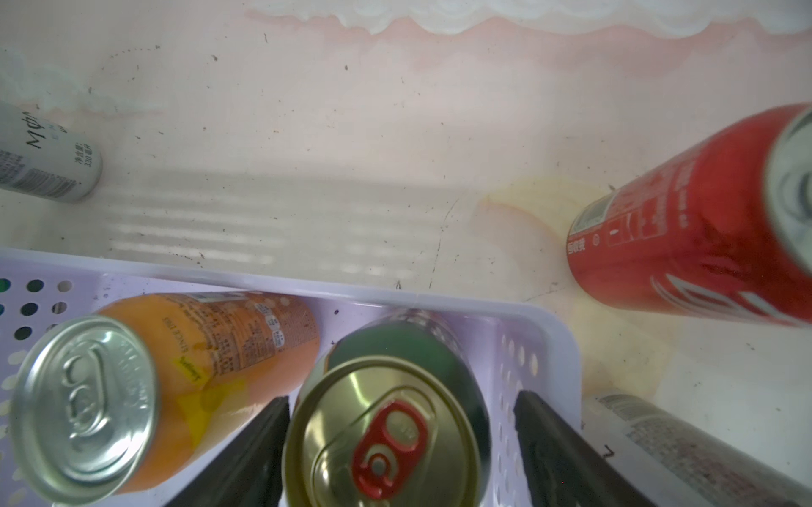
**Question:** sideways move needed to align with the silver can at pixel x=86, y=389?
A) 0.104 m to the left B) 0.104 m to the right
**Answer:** A)

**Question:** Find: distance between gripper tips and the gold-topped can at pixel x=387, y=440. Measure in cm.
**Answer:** 1.9 cm

